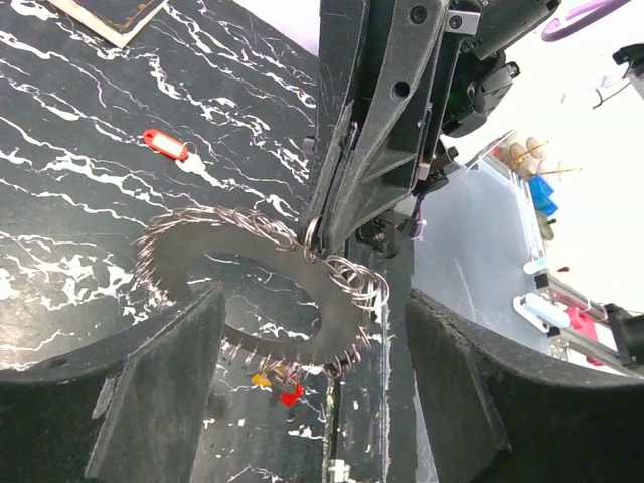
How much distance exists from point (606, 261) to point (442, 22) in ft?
8.474

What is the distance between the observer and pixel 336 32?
18.7cm

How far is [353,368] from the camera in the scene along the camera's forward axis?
0.467m

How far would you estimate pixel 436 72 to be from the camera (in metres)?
0.207

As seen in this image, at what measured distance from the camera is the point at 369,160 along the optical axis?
0.182 metres

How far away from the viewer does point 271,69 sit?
1.960 ft

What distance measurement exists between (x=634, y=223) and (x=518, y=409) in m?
2.734

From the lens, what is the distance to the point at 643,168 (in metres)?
2.207

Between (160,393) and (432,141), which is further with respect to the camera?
(432,141)

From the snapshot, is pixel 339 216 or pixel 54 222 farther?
pixel 54 222

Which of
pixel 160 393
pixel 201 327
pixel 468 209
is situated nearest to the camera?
pixel 160 393

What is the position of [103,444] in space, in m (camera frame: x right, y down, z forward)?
(-0.036, 0.034, 0.067)

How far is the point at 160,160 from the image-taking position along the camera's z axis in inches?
16.66

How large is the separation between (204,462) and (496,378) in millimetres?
331

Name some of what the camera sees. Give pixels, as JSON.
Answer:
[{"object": "keyring", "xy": [257, 277]}]

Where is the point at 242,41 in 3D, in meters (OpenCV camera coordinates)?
(-0.108, -0.302, 0.583)

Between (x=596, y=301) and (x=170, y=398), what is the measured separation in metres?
1.103

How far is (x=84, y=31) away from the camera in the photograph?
1.415 feet
